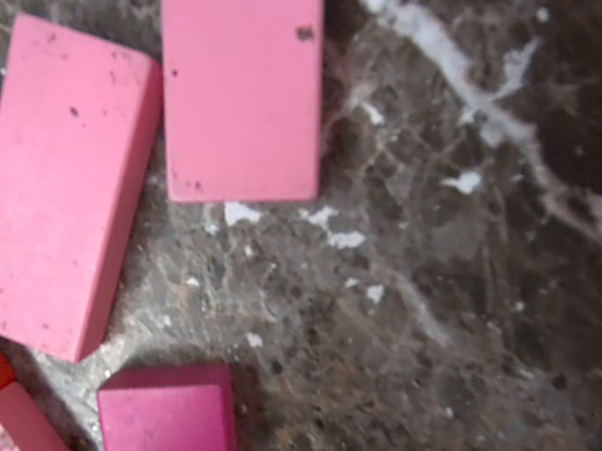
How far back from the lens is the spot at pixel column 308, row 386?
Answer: Around 113 millimeters.
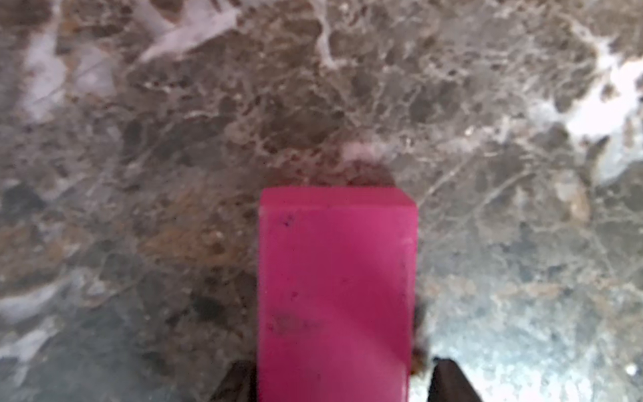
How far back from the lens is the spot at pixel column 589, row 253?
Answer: Around 103 millimeters.
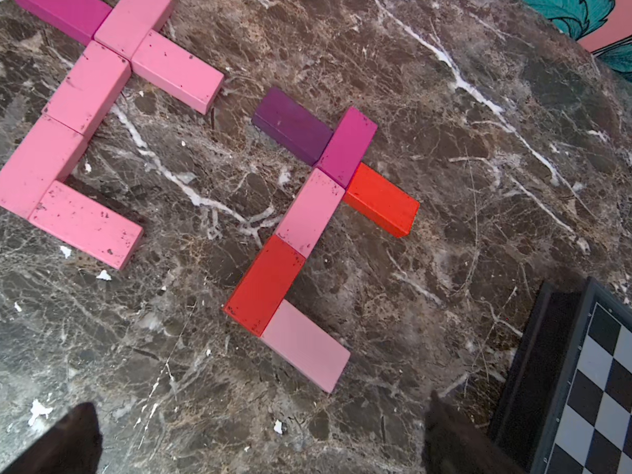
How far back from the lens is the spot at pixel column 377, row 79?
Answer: Around 322 millimeters.
